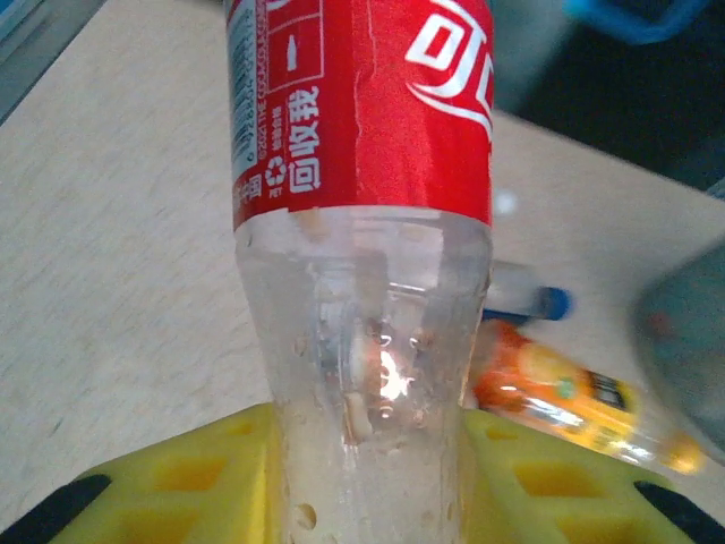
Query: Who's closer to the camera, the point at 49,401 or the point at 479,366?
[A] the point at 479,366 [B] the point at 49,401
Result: B
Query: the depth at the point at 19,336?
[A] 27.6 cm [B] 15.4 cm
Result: A
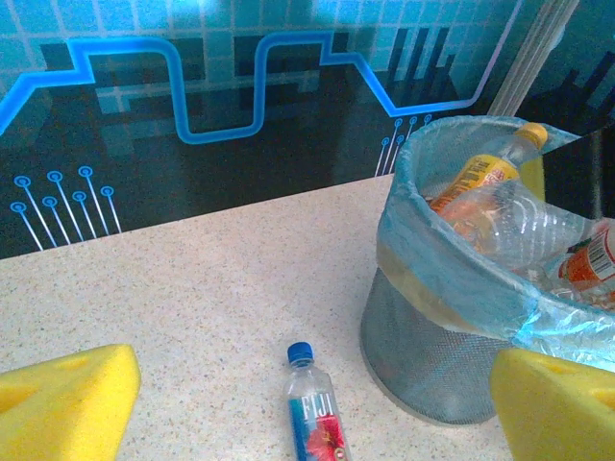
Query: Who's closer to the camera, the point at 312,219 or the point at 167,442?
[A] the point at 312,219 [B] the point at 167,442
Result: B
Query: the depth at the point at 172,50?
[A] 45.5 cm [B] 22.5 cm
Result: A
